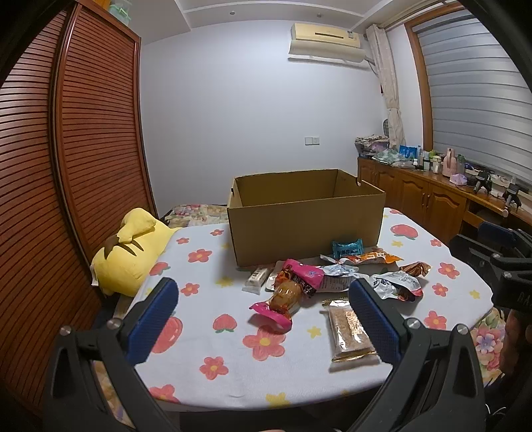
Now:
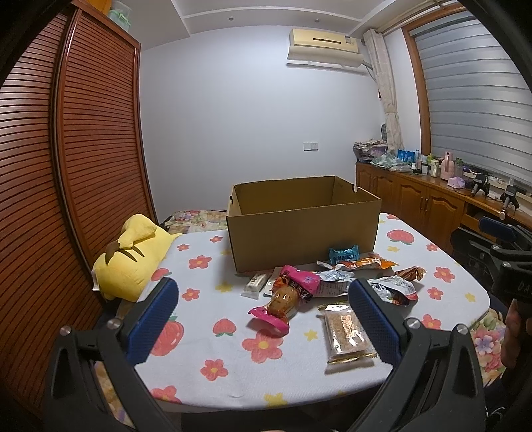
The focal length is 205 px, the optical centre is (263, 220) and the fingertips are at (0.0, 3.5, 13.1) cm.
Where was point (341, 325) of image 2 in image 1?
[346, 321]
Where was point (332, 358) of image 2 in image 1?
[337, 356]
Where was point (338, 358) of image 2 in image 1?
[343, 356]
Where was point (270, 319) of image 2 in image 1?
[272, 314]
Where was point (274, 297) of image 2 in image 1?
[276, 292]
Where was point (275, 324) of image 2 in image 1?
[278, 320]
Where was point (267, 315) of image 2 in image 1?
[269, 311]
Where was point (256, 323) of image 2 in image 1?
[258, 318]
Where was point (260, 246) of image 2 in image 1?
[262, 239]
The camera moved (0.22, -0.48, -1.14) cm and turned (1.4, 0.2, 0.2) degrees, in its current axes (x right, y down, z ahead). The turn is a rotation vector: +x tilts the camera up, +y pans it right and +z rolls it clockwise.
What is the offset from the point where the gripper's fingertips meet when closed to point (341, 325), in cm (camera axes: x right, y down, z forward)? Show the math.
Same point in image 1: (346, 321)
Lens distortion: too large to triangulate
Estimated depth ≈ 23.3 cm
Right of the camera ≈ 10.3 cm
Down from the camera ≈ 14.0 cm
From the fingertips = (right, down, depth) − fingertips = (10.3, 14.0, 23.3) − (0.0, 3.5, 13.1) = (10.3, 10.5, 10.2) cm
Between the fingers? no
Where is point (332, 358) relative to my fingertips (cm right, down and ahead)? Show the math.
Same point in image 1: (337, 356)
Lens distortion: too large to triangulate
Estimated depth ≈ 19.4 cm
Right of the camera ≈ 8.2 cm
Down from the camera ≈ 16.6 cm
From the fingertips = (right, down, depth) − fingertips = (8.2, 16.6, 19.4) − (0.0, 3.5, 13.1) = (8.2, 13.1, 6.3) cm
Between the fingers? no
